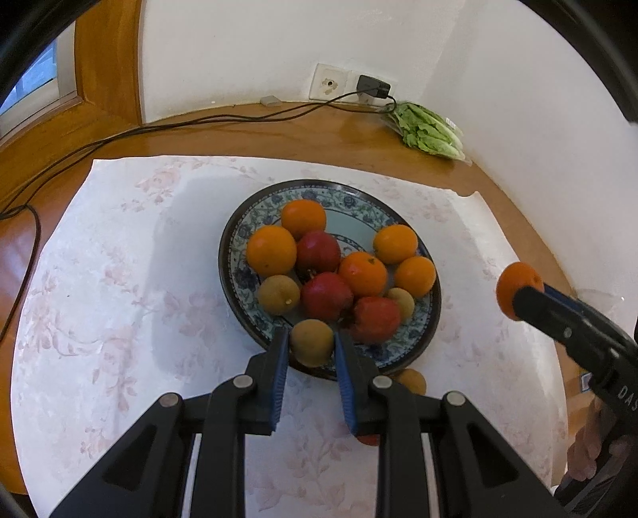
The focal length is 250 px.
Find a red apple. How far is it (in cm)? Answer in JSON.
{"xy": [326, 295], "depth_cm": 14.4}
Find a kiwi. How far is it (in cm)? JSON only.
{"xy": [311, 337], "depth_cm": 11.4}
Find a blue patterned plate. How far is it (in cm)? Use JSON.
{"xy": [355, 214], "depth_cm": 22.5}
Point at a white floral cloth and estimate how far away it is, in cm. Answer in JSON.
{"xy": [127, 317], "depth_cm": 12.9}
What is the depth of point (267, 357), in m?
0.094
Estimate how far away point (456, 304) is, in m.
0.208
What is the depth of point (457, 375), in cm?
16.7
